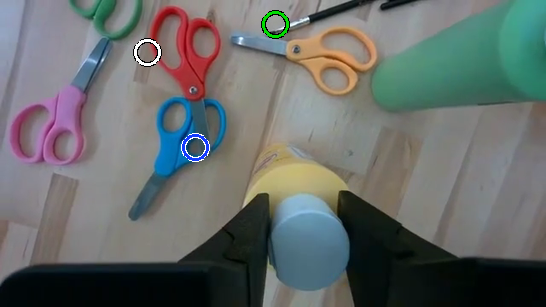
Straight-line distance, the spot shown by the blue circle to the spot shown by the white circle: 89 mm.
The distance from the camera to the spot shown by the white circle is 231 mm.
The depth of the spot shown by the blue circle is 240 mm.
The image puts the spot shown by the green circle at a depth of 235 mm.
